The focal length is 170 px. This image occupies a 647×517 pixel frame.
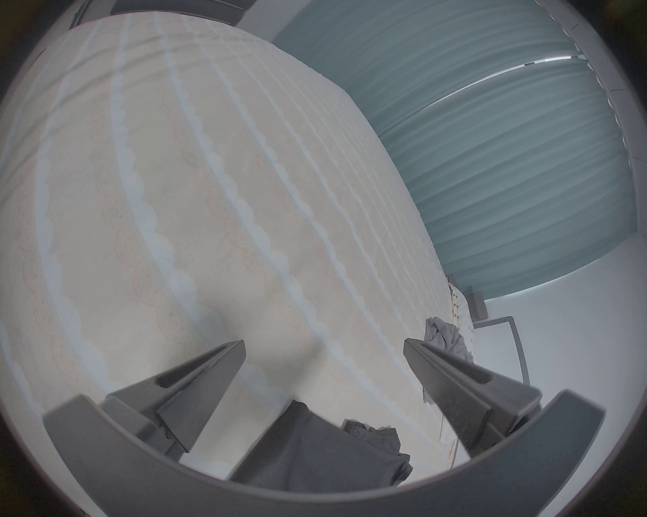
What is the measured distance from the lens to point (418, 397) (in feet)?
0.959

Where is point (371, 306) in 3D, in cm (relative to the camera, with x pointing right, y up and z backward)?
(7.3, -7.0, -25.0)

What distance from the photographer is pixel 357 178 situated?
364 mm

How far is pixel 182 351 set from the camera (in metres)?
0.084

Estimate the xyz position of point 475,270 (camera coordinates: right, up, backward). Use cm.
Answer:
(133.7, -10.1, -121.8)

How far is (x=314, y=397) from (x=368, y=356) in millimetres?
100

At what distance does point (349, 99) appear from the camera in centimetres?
81.5

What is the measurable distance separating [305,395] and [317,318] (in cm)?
7.4

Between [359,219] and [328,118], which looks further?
[328,118]

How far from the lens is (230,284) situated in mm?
122

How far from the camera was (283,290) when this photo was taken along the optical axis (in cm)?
15.4

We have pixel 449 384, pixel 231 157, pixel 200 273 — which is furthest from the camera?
pixel 231 157

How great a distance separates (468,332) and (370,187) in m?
0.977

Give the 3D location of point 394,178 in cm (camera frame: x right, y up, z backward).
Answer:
(33.0, 37.0, -72.5)

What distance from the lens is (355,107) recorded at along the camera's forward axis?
798mm

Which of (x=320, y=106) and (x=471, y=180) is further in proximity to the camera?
(x=471, y=180)

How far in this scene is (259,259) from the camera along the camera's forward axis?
145mm

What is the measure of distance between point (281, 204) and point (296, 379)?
0.173 metres

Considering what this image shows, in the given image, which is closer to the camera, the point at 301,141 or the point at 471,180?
the point at 301,141

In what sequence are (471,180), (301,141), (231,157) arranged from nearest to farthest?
1. (231,157)
2. (301,141)
3. (471,180)

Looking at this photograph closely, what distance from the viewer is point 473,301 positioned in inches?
48.21

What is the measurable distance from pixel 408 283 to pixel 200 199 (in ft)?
1.432

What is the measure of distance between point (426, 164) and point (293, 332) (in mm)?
1445
